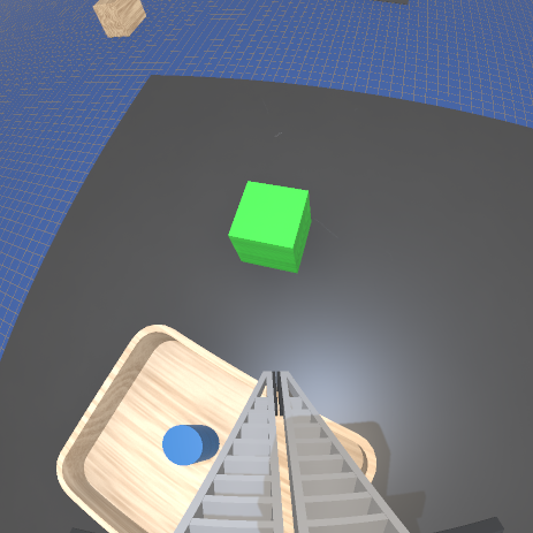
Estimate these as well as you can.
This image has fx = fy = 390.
left or right of the gripper, the tray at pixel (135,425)?
Answer:
Left.
left or right of the gripper, the cylinder?
Answer:
Left.
left or right of the gripper, the spot at pixel (215,278)?
Answer:
Left.
left or right of the gripper, the spot at pixel (396,210)?
Answer:
Right.
left or right of the gripper, the spot at pixel (283,85)?
Answer:
Right.
how far forward must the claw go to be level with the spot at pixel (396,210)
[cm]
Answer:
9.9 cm.
Which way, up or down in the wrist camera picture, should the jaws move so they point straight at the tray?
Answer:
Down.
